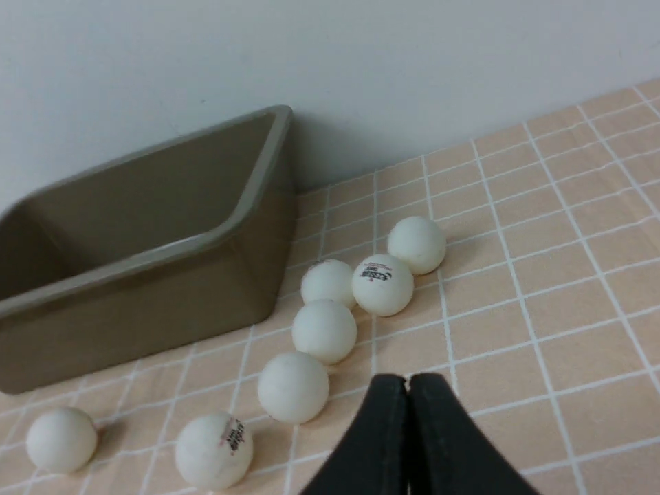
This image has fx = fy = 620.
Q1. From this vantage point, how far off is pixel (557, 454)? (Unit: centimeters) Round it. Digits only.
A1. 27

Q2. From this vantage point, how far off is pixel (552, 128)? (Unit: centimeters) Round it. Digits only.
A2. 52

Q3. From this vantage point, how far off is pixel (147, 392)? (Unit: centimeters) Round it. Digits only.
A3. 44

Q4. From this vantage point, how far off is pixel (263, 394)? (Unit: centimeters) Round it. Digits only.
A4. 34

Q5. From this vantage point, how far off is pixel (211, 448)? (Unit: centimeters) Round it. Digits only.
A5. 32

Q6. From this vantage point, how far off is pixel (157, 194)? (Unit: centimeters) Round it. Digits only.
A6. 60

